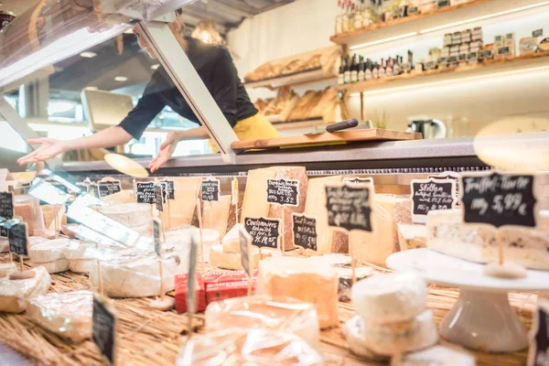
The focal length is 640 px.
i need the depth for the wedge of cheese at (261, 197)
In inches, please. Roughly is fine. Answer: 58 in
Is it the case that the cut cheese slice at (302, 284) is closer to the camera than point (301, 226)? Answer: yep
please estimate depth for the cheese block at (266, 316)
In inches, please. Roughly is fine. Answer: 35 in
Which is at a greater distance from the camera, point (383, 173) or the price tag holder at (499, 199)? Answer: point (383, 173)
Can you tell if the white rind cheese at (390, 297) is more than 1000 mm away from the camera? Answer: nope
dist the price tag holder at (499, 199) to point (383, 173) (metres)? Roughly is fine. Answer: 0.56 m
